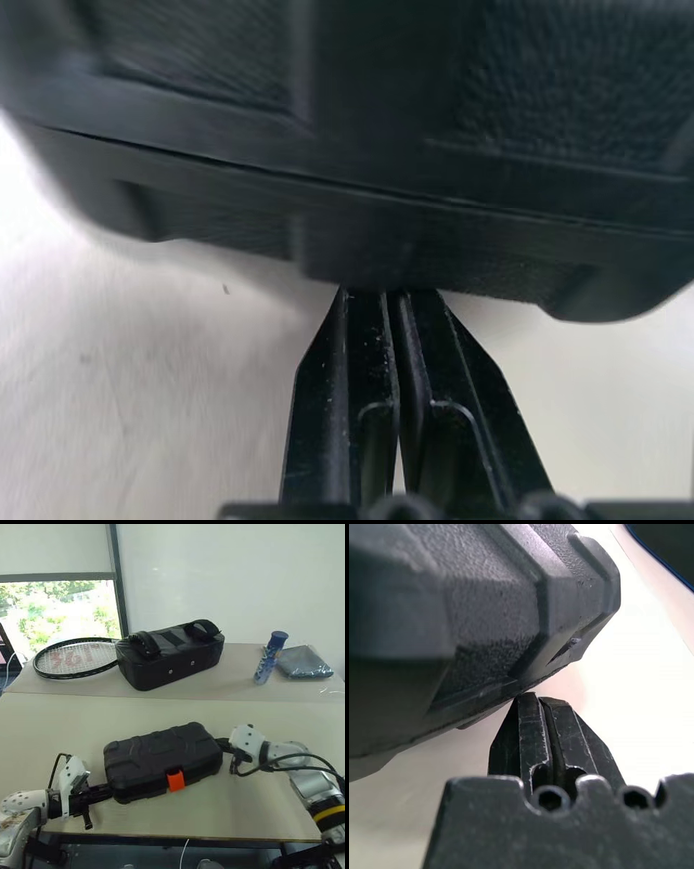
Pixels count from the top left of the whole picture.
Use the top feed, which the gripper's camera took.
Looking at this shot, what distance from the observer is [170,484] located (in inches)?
3.16

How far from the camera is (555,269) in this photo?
6.8cm

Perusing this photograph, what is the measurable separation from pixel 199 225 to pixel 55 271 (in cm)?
4.4

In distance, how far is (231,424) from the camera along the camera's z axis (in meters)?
0.087

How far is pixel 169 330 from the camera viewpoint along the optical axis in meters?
0.092

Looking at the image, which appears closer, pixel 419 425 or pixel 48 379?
pixel 419 425

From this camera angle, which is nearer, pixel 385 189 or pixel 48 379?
pixel 385 189

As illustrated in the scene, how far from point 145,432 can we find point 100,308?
0.090ft

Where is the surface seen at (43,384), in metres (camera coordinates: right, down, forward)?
(-0.058, 0.024, 0.082)

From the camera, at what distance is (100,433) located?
0.081 meters

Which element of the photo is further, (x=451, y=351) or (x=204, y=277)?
(x=204, y=277)

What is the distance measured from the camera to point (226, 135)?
5.4cm

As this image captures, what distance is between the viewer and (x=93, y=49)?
0.170 feet

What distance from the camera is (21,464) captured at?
2.98 inches

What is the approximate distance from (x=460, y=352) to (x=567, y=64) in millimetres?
42

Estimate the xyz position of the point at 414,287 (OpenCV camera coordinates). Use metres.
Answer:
(0.012, 0.005, 0.074)

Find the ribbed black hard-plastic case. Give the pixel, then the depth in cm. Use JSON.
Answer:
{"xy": [358, 131], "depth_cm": 5.3}
